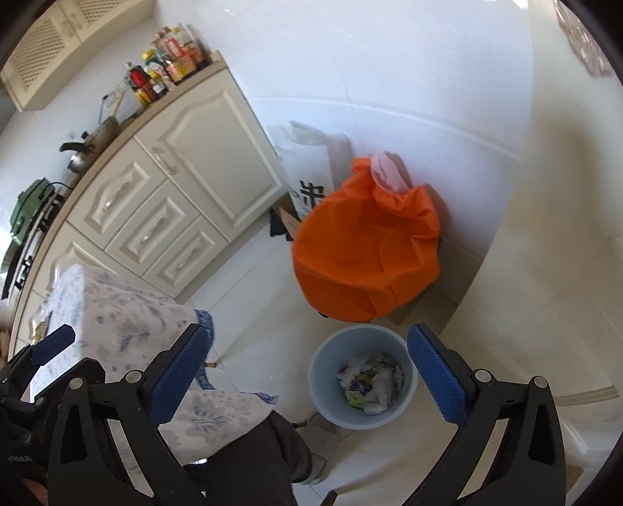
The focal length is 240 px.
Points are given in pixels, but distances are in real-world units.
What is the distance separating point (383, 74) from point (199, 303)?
45.67 inches

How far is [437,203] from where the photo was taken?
0.47 metres

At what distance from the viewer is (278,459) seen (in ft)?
0.86

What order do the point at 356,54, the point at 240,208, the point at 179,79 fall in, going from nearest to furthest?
the point at 356,54
the point at 179,79
the point at 240,208

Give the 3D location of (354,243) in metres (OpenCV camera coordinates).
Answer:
(0.109, -0.026, 0.529)

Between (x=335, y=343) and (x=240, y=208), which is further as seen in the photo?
(x=240, y=208)

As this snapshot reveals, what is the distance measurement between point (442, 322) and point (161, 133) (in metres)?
1.16

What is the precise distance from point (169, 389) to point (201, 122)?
91.0cm

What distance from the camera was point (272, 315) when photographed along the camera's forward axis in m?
0.94

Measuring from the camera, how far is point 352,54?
0.32 meters

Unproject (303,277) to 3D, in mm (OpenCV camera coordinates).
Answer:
(-5, 51, 559)

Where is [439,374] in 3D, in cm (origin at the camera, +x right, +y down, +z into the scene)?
(5.0, 4.5, 7.2)

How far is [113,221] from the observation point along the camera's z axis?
2.265ft

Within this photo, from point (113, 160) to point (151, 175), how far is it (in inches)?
6.47

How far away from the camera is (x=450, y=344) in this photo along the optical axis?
590 mm

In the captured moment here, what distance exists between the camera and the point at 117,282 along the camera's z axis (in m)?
0.34

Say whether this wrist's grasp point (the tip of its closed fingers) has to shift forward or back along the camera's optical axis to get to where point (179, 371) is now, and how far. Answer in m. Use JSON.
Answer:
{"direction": "back", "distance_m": 0.054}

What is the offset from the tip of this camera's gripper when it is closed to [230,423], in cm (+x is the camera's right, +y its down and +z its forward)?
(-10.3, 19.4, 13.0)

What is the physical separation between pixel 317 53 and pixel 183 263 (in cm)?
97.8

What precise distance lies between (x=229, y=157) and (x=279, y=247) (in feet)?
1.53

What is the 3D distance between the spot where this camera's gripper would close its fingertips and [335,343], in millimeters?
468

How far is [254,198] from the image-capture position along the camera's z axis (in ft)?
3.52

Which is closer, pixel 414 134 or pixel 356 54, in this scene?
pixel 356 54

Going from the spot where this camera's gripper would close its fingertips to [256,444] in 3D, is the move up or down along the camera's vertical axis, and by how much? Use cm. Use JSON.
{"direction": "down", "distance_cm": 23.5}

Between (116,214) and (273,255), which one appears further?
(273,255)

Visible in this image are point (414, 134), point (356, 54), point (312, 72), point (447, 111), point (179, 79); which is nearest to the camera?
point (447, 111)

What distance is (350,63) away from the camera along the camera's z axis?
33.8 cm
